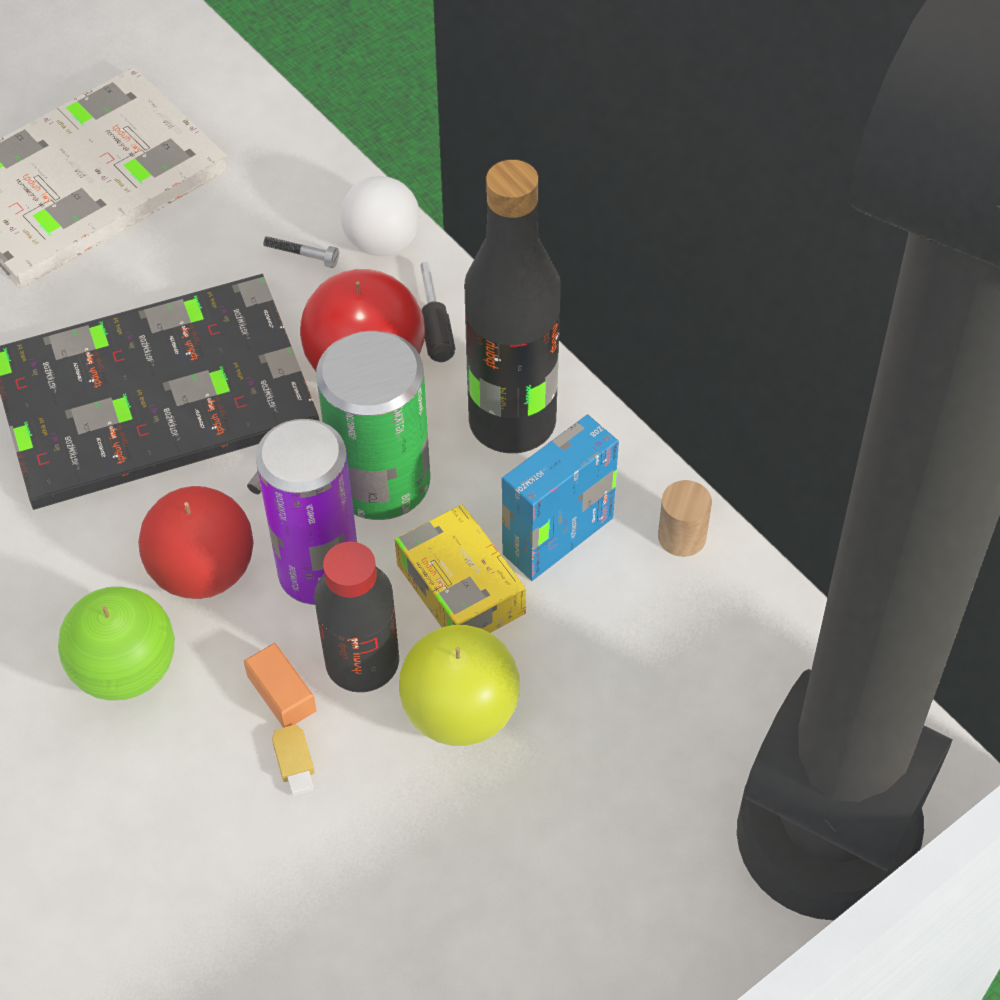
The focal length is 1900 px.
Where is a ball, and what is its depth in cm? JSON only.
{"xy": [380, 216], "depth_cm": 133.2}
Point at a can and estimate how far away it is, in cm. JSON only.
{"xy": [305, 500], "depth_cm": 110.8}
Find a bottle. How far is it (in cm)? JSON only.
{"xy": [512, 319], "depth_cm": 116.1}
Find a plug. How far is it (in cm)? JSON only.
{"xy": [294, 758], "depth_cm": 113.8}
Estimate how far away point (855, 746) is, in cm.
94.4
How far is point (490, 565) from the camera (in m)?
1.187
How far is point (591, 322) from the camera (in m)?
2.106
